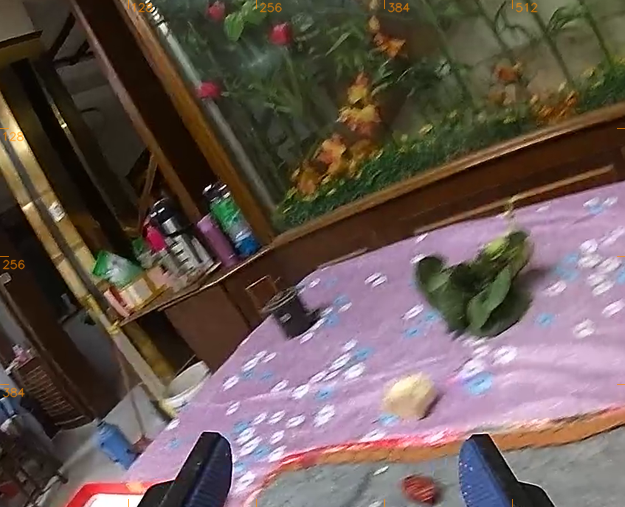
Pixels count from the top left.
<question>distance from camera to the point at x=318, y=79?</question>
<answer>Looks like 146 cm.</answer>
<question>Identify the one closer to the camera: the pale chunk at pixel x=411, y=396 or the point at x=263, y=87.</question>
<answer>Going with the pale chunk at pixel x=411, y=396.</answer>
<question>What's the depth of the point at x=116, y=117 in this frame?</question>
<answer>It's 444 cm away.</answer>
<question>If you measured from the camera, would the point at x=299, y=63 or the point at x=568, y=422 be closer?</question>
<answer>The point at x=568, y=422 is nearer.</answer>
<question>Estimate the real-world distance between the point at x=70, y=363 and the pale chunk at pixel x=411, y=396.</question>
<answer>The distance is about 405 cm.</answer>
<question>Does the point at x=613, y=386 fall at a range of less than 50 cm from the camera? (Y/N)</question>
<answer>Y.</answer>
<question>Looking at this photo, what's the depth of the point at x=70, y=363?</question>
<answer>I'd say 361 cm.</answer>
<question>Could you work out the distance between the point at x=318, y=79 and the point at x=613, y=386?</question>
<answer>roughly 139 cm</answer>
